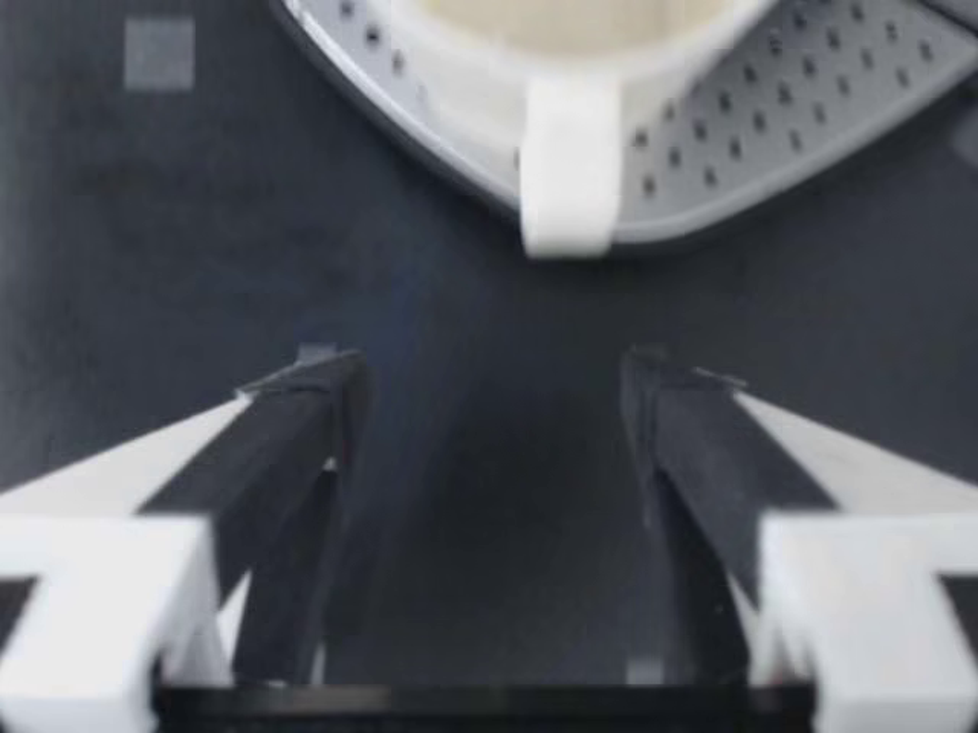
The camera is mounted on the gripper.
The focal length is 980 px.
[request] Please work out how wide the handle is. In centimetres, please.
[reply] 1.7
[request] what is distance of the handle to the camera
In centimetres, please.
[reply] 15.6
